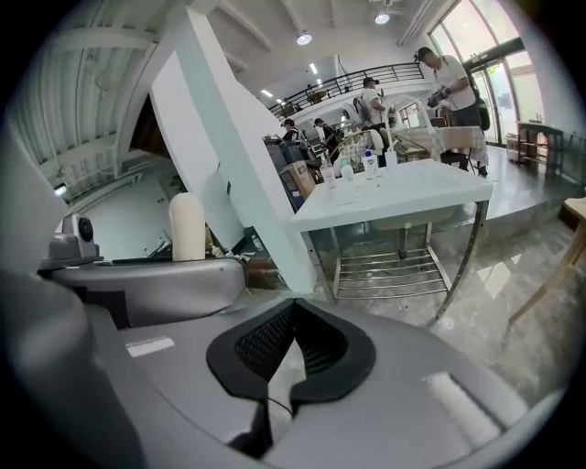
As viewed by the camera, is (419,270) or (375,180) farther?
(419,270)

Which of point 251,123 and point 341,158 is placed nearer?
point 251,123

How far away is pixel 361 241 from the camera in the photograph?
103.4 centimetres

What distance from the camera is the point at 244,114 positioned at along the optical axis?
673 millimetres

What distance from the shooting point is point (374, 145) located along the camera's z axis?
0.948 metres

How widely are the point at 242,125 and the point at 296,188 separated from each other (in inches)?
26.81

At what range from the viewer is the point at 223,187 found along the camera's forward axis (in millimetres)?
1585

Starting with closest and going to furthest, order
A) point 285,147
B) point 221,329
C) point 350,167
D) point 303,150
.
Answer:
point 221,329, point 350,167, point 285,147, point 303,150

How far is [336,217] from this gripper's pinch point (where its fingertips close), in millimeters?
366

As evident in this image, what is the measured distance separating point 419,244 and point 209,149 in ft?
7.633

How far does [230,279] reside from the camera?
0.067 metres

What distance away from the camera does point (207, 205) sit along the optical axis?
1.449 meters

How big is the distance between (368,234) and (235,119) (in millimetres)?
1219

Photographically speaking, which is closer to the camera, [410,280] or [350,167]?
[350,167]

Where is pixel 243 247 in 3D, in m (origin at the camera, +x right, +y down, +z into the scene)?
(-0.670, 0.197, 1.748)

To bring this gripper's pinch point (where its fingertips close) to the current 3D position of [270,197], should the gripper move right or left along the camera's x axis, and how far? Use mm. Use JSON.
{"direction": "left", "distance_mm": 137}

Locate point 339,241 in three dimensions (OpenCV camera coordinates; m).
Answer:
(0.340, 0.066, 1.028)

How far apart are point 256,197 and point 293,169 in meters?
0.504

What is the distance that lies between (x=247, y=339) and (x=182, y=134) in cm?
204.0

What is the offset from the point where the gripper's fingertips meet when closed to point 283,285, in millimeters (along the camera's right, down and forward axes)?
(-97, 444, 1157)

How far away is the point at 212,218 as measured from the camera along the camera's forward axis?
1.505 meters

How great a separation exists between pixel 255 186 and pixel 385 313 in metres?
1.168

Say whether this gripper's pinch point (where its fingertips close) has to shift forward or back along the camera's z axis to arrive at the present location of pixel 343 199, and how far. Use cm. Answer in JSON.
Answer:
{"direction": "forward", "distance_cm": 41.2}

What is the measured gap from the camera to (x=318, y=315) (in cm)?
7.7

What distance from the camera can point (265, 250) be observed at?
149.2 cm

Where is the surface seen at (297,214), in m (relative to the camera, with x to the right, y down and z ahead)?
(0.010, -0.069, 0.535)

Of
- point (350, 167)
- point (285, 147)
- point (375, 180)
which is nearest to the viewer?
point (375, 180)
